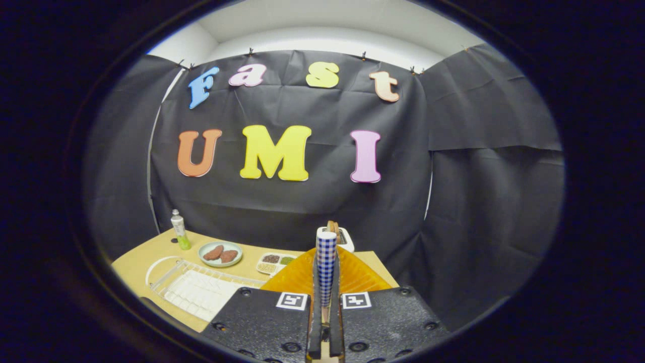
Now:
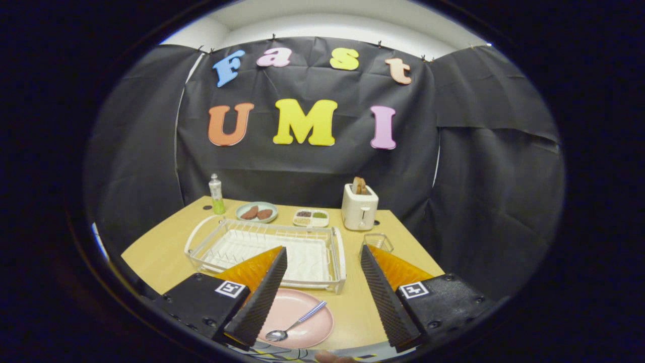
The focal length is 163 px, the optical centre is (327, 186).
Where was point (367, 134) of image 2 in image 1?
[347, 165]
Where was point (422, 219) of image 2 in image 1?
[412, 254]
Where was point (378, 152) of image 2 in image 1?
[360, 187]
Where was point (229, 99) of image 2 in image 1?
[198, 124]
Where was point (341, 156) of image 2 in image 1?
[317, 193]
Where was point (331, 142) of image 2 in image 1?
[305, 177]
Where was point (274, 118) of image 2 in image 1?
[242, 148]
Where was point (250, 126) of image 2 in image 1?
[217, 156]
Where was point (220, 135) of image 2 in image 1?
[189, 165]
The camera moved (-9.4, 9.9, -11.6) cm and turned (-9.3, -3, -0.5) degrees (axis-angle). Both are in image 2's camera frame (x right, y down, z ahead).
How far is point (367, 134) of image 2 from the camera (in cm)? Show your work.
Same point in image 1: (347, 165)
Lens distortion: too large to triangulate
Estimated depth ≈ 87.2 cm
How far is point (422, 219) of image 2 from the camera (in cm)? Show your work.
Same point in image 1: (412, 254)
Lens distortion: too large to triangulate
Estimated depth ≈ 101.9 cm
